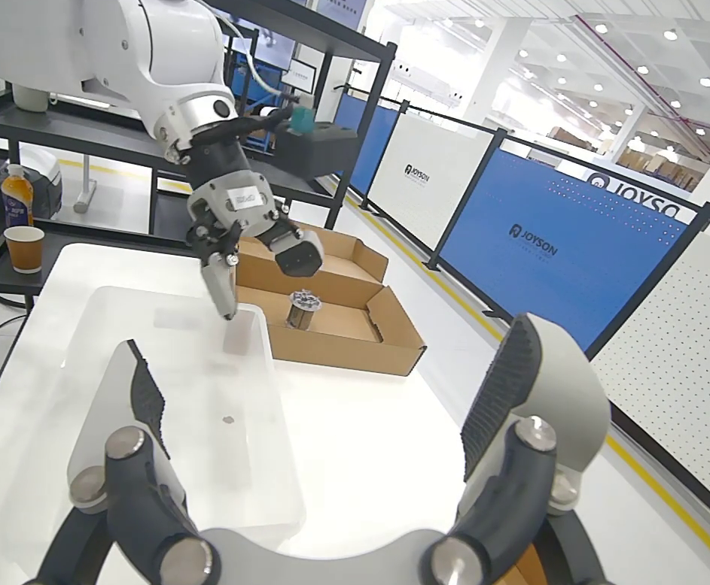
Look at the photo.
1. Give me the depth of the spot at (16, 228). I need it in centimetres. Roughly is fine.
The spot at (16, 228) sits about 80 cm away.
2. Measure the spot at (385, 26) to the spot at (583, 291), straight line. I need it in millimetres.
Straight line: 4930 mm.
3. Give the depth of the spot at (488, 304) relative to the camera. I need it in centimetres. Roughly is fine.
The spot at (488, 304) sits about 263 cm away.
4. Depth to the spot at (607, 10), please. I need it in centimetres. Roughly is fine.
Its depth is about 352 cm.
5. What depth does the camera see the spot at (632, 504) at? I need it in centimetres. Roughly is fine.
The depth is 134 cm.
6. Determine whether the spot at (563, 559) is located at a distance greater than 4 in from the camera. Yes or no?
No
